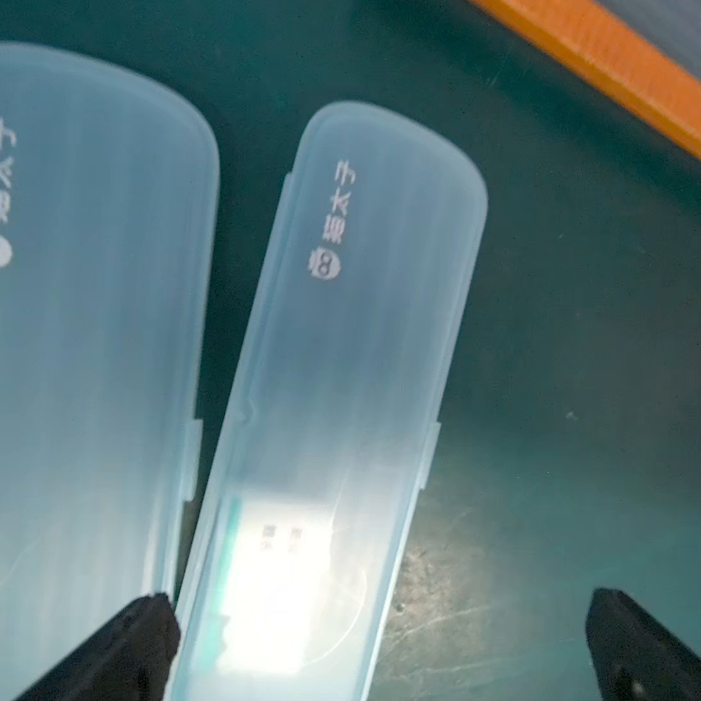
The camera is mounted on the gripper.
(1) Advance the TCP 6 cm along its approach direction: would it remain short of the light blue case at (45, 463)? Answer yes or no.
Solution: No
(2) How far must the arm move sideways so the gripper is aligned with the light blue case at (45, 463)? (in centimetres) Round it. Leave out the unit. Positive means right.
Solution: -11
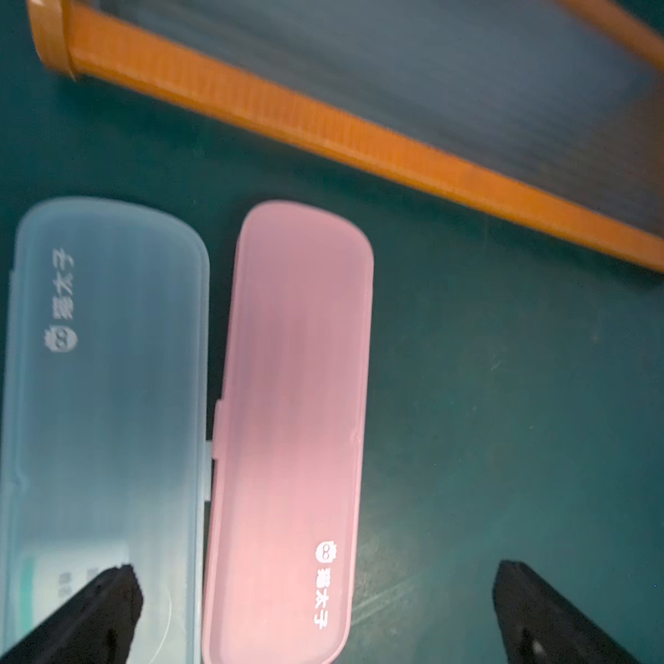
(3) Advance the TCP 13 cm along its approach direction: would it remain short of the light blue case at (104, 466)? Answer yes or no.
Solution: No
(4) How far must the arm move sideways so the gripper is aligned with the light blue case at (104, 466)? (in centimetres) Round it. Leave out the unit. Use signs: + is right.
Solution: -9
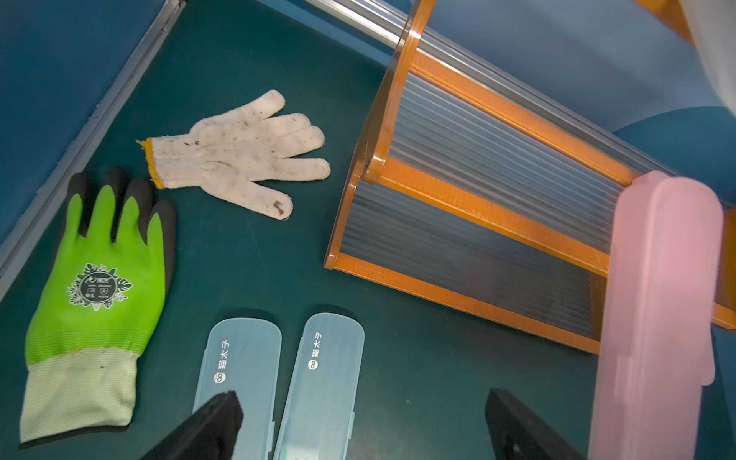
(5) Advance the TCP 5 cm along its approach direction: would it remain short of the green glove at (96, 318)? Answer yes or no.
Solution: Yes
(6) How far must the arm move sideways so the gripper is aligned with the pink case at (655, 360)? (in centimetres) Round it. Leave out the unit. Count right as positive.
Solution: 16
